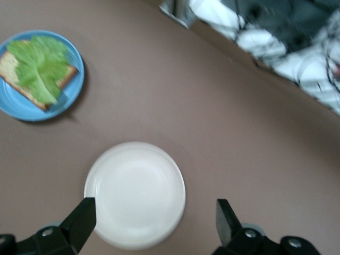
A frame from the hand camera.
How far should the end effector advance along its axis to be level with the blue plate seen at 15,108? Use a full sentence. The fingertips would draw level with the blue plate seen at 15,108 after a forward move of 0.279m.
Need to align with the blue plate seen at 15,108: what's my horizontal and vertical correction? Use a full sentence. Relative to where the gripper currently aims, the blue plate seen at 15,108 lies 0.315m left and 0.070m up.
